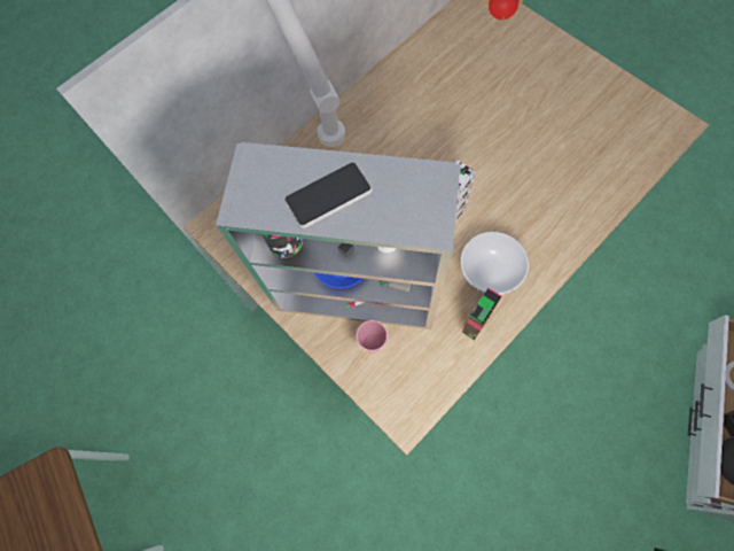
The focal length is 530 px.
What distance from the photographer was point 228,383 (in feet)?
7.372

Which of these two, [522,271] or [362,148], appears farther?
[362,148]

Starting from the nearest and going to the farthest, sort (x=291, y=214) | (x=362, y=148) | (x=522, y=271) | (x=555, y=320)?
(x=291, y=214) → (x=522, y=271) → (x=362, y=148) → (x=555, y=320)

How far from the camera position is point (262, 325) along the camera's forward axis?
2.329 metres

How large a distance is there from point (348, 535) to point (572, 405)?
3.347ft

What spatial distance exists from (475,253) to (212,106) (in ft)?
2.566

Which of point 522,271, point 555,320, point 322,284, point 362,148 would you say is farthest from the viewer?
point 555,320

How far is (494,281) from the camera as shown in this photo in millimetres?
1455

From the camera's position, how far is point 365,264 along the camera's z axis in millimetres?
1102

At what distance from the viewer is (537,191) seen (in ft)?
5.082

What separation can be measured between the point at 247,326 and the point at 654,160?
1.662m

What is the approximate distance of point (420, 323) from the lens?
55.56 inches

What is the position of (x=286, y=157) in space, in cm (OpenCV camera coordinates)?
(-15.1, -21.9, 99.7)

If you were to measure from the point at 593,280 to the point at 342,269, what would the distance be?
1609 mm

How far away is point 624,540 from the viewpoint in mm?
1977

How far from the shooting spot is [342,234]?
36.88 inches

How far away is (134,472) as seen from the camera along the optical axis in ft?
7.026

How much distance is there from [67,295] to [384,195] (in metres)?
2.031

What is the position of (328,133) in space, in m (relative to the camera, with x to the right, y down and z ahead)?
(-0.115, -0.423, 1.595)

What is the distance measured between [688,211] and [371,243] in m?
2.088

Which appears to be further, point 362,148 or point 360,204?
point 362,148

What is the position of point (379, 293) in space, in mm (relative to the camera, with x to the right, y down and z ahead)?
(28, 42, 1262)

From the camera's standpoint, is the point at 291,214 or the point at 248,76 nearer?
the point at 291,214
